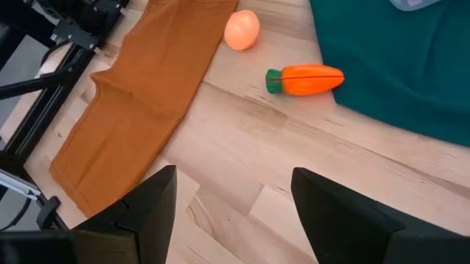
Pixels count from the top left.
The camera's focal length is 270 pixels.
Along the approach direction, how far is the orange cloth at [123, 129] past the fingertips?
35.0 centimetres forward.

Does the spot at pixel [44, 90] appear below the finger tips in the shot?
No.

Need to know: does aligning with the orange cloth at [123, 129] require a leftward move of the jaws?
Yes.

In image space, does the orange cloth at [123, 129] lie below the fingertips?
No.

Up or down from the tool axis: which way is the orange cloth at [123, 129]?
Down.

